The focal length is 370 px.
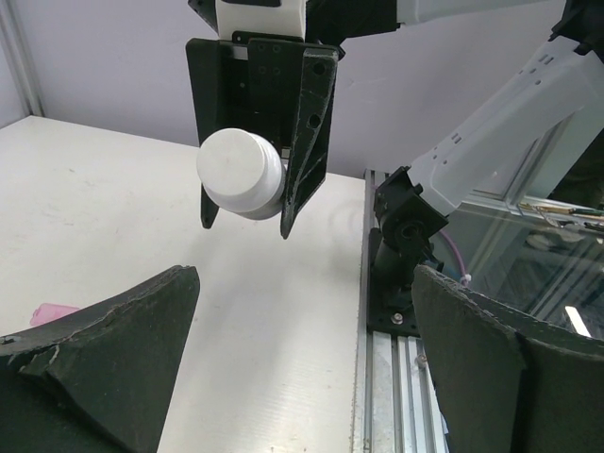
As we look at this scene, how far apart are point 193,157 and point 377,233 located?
37.7 centimetres

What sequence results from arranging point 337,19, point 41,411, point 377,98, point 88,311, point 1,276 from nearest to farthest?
point 41,411
point 88,311
point 337,19
point 1,276
point 377,98

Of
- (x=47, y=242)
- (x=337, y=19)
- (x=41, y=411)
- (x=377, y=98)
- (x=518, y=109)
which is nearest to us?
(x=41, y=411)

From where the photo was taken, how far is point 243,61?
0.258 metres

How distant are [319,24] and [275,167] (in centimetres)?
14.5

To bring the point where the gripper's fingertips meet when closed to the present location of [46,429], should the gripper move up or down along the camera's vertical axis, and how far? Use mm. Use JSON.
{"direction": "down", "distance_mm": 19}

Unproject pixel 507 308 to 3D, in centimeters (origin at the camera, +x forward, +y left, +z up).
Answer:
(10.0, -5.6, -2.1)

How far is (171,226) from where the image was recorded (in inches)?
21.11

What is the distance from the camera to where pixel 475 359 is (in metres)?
0.093

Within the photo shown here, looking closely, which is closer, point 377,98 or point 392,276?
point 392,276

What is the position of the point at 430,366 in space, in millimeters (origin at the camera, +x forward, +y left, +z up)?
(126, -44, -47)

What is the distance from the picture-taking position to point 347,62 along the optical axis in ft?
2.136

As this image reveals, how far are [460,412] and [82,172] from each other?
26.61 inches

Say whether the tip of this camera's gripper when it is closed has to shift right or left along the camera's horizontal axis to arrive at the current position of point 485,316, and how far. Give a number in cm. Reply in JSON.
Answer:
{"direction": "right", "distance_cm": 4.6}

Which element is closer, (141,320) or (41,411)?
(41,411)

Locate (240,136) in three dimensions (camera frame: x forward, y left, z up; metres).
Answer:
(0.204, 0.034, 0.052)

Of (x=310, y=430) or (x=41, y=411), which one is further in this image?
(x=310, y=430)

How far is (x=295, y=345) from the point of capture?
408 mm

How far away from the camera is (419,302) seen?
0.456 ft

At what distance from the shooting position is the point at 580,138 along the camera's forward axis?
2.195 feet

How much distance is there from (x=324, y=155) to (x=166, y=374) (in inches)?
8.11

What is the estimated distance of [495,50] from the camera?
606 millimetres

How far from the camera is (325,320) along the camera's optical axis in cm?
44.2

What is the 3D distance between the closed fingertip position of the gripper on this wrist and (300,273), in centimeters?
35.1

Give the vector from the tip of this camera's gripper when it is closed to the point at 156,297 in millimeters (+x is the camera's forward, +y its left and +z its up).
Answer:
(-38, 44, -2)

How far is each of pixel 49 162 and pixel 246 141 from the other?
1.924 ft

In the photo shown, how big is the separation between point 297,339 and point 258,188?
0.256m
